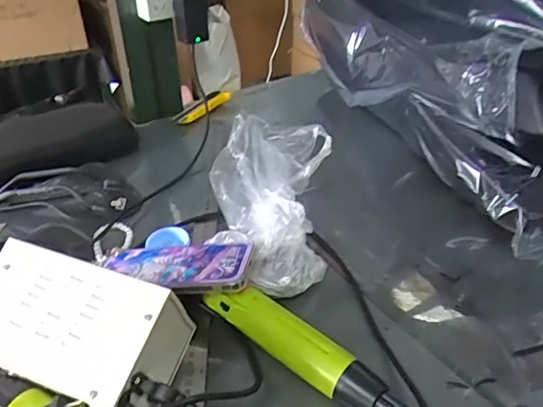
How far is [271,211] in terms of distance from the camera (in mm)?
521

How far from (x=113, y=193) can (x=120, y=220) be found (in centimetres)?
5.7

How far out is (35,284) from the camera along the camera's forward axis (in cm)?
39.5

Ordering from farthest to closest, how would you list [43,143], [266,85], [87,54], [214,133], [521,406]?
1. [87,54]
2. [266,85]
3. [214,133]
4. [43,143]
5. [521,406]

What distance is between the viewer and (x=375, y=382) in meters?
0.41

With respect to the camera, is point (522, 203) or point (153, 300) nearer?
point (153, 300)

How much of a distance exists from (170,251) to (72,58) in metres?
1.98

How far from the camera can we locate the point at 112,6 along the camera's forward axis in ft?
2.57

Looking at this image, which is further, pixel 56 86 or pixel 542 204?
pixel 56 86

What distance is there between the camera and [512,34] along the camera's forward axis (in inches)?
25.57

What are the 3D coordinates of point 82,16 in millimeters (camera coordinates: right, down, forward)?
(-850, -846, 2258)

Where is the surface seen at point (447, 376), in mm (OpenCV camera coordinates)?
(160, 157, 454)

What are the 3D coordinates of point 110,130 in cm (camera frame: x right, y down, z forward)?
(-25.0, -11.4, 78.2)

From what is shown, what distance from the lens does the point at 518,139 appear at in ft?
1.87

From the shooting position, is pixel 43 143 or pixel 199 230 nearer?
pixel 199 230

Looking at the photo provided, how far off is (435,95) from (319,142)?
164 mm

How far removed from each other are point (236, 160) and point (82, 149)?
0.930 feet

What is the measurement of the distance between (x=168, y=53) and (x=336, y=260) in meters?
0.47

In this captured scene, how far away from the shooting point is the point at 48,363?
14.20 inches

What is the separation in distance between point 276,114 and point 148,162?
0.31m

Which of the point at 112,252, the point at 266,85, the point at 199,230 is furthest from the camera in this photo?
the point at 266,85

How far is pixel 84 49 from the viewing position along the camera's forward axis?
2.24m

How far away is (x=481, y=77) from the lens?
585 millimetres
